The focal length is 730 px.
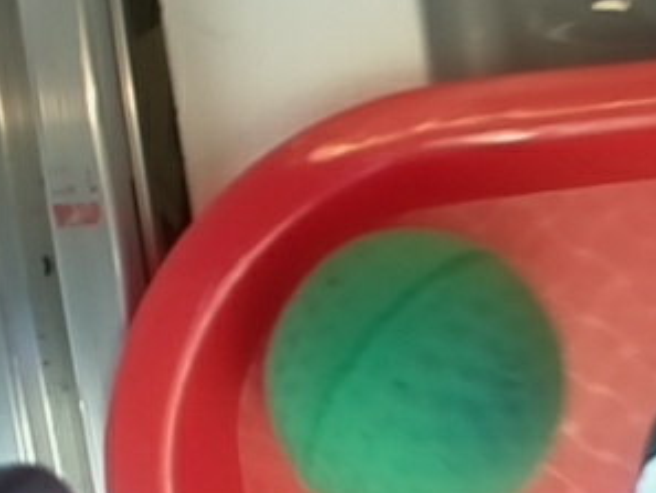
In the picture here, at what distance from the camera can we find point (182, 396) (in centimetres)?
10.9

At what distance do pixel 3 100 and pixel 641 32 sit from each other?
113mm

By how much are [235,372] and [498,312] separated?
46mm

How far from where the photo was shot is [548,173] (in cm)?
11.8

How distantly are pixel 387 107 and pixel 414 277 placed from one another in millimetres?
27

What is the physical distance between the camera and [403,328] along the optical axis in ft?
0.310

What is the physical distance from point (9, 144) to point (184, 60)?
32mm

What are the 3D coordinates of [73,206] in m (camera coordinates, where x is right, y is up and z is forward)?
(-0.041, 0.006, 0.120)

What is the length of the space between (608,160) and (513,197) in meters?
0.017

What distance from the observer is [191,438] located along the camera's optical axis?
4.45 inches

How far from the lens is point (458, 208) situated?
0.124m

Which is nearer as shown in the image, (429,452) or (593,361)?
(429,452)

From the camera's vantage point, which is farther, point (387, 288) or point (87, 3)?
point (87, 3)

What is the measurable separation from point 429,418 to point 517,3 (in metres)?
0.081

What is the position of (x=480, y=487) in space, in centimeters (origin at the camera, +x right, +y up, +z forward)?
(2.0, -3.2, 9.4)

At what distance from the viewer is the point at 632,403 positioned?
0.127 meters

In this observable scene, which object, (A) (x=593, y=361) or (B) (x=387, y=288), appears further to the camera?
(A) (x=593, y=361)

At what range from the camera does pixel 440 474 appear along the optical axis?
9.4 centimetres

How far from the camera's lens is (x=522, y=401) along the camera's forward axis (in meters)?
0.095

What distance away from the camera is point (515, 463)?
9.4cm

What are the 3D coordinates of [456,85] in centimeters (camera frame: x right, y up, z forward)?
(1.9, 2.4, 10.9)
